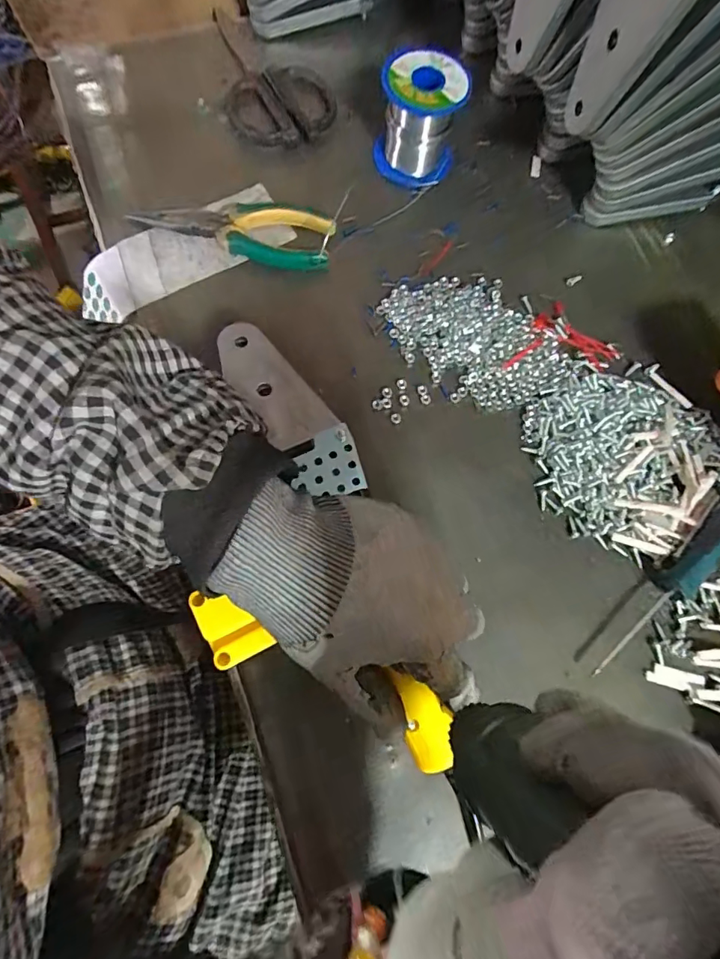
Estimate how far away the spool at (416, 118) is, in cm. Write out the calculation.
Edge pixels: (429, 49), (417, 188)
Physical size parallel to the image plane ≈ 10.6 cm
Size in the image = √((429 - 417)² + (188 - 49)²) = 140 px
Focal length ≈ 480 px
Distance from the camera = focal length × physical size / size in the image = 480 × 10.6 / 140 = 36.3 cm
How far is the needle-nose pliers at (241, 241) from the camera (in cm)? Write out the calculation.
Edge pixels: (127, 216), (328, 260)
Physical size parallel to the image plane ≈ 15.3 cm
Size in the image = √((328 - 127)² + (260 - 216)²) = 206 px
Distance from the camera = focal length × physical size / size in the image = 480 × 15.3 / 206 = 35.7 cm
